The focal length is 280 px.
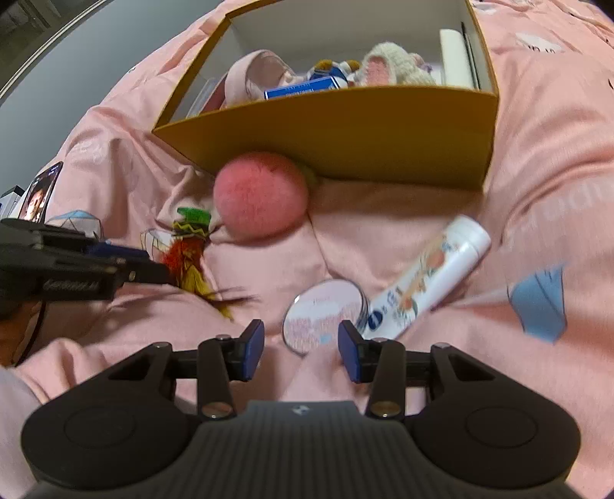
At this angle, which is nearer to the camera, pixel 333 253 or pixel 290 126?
pixel 290 126

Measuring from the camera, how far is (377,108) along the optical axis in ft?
0.518

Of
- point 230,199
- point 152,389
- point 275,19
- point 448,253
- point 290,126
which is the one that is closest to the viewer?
point 152,389

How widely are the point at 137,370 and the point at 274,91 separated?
22.2 cm

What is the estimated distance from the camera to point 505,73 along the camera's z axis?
189mm

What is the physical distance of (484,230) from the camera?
0.158 metres

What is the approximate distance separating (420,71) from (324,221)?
16.3cm

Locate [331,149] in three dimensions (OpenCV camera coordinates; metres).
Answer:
(0.024, -0.091, 0.219)

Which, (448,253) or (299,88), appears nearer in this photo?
(448,253)

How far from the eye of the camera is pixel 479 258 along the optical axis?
0.161 m

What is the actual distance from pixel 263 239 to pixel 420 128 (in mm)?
163

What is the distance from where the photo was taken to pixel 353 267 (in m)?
0.232

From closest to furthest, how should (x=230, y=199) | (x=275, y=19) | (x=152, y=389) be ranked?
(x=152, y=389)
(x=230, y=199)
(x=275, y=19)

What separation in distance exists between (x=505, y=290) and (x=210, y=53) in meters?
0.383

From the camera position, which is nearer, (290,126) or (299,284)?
(290,126)

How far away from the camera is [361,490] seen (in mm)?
36

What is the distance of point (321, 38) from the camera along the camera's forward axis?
0.986ft

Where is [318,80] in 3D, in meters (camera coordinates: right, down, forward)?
(0.014, -0.152, 0.206)

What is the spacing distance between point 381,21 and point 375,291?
31.6 centimetres

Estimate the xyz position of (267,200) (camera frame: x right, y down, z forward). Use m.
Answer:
(-0.028, -0.050, 0.231)

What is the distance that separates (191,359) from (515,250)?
0.167 metres

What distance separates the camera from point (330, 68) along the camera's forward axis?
23.1cm

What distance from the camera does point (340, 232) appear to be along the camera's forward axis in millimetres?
247
